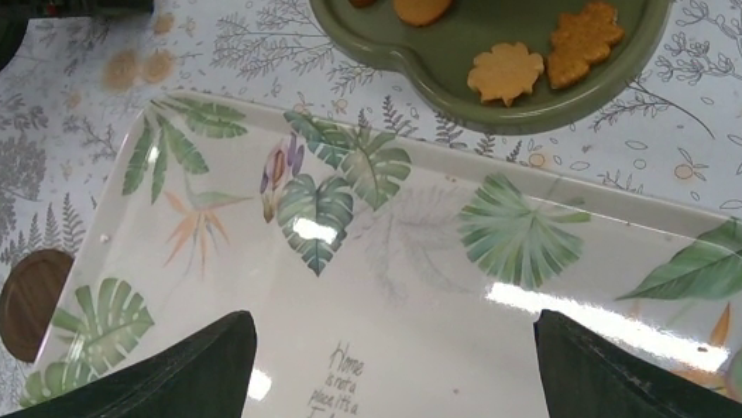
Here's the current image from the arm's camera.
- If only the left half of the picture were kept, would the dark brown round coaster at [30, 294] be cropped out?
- no
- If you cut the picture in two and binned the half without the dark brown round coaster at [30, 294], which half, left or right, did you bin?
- right
